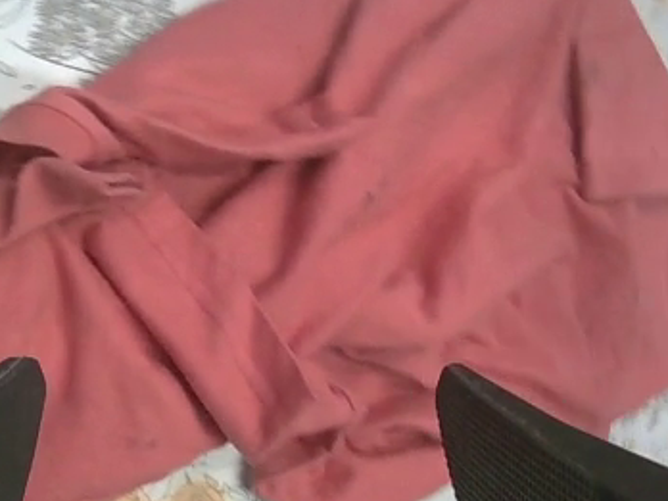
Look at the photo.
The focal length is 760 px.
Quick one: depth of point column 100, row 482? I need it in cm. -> 26.2 cm
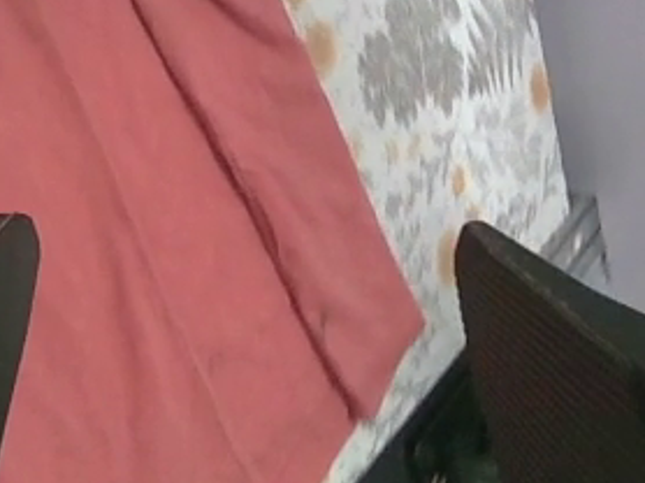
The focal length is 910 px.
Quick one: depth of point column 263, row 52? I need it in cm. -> 45.7 cm
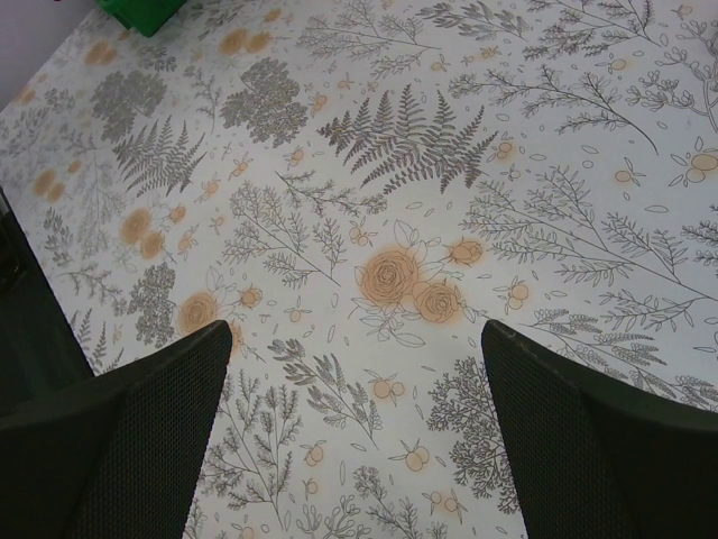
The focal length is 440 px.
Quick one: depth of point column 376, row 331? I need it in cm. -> 30.1 cm
